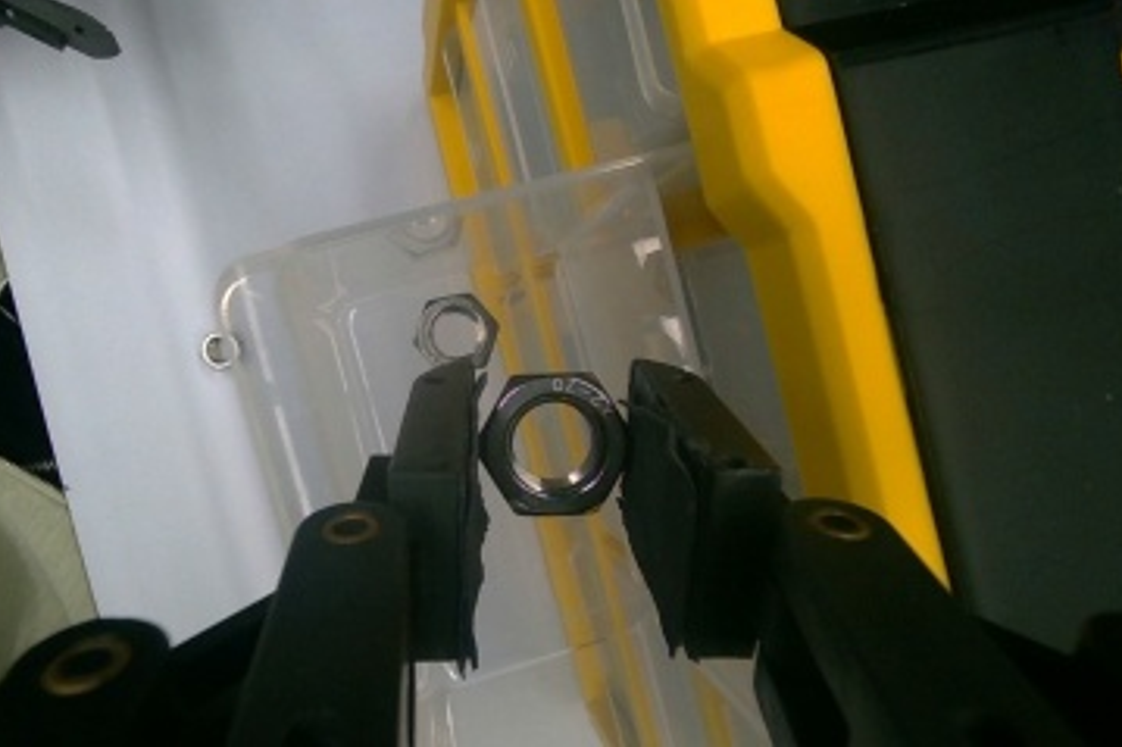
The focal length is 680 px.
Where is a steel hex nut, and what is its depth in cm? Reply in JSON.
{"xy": [579, 498], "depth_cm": 9.4}
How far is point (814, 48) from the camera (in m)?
0.102
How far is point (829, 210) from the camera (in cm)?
10.0
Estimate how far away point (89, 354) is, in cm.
38.0
